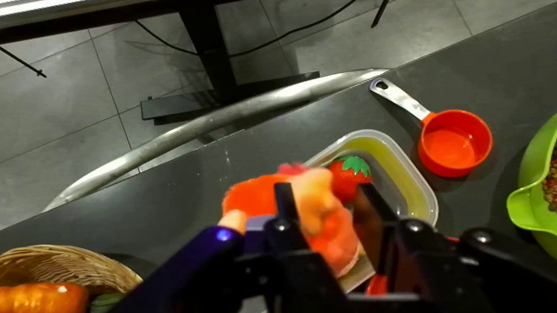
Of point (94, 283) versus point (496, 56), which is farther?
point (496, 56)

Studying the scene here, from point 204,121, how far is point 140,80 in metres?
0.961

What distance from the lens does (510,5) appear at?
147.4 cm

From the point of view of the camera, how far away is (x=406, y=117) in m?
0.433

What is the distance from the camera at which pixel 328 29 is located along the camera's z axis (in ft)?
4.755

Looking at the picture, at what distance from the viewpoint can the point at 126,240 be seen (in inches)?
16.21

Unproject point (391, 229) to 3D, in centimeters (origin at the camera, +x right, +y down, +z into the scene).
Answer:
(3.8, 2.5, 13.5)

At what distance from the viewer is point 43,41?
139.2 cm

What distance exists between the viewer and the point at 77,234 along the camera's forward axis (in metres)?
0.414

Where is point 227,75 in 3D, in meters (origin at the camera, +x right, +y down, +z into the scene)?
(-0.135, -0.214, 1.043)

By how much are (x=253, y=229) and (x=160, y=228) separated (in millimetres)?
309

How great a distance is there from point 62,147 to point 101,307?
1.101 meters

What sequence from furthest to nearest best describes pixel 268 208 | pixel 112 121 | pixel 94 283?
1. pixel 112 121
2. pixel 94 283
3. pixel 268 208

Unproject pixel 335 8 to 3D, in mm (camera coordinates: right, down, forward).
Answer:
(206, -537, 1463)

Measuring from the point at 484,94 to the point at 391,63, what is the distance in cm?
103.9

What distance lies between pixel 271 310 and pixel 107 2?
17.91 inches

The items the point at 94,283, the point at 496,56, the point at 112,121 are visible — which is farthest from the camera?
the point at 112,121

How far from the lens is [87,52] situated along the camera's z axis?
54.58 inches

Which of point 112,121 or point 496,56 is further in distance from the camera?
point 112,121

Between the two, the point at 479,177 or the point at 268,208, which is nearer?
the point at 268,208

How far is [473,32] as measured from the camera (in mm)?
1452

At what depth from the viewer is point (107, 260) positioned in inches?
13.73

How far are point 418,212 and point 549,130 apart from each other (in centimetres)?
13.1
